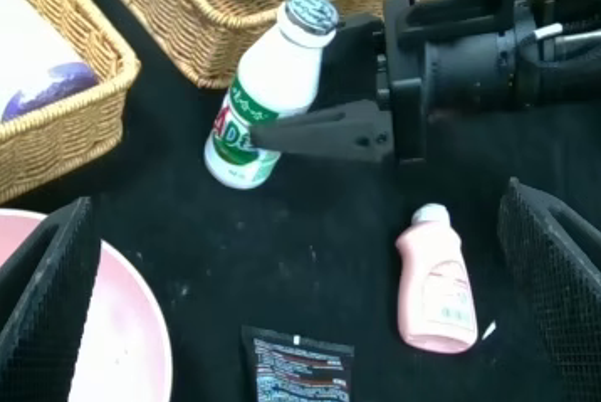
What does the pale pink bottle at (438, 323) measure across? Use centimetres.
Best guess: 5.0 centimetres.
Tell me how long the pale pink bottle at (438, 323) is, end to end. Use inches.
4.3 inches end to end.
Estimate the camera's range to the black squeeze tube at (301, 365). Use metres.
The depth is 0.326 metres.
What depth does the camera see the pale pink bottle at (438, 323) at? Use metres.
It's about 0.358 metres away.
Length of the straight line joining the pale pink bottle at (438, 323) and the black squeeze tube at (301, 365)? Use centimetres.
Best guess: 10.1 centimetres.
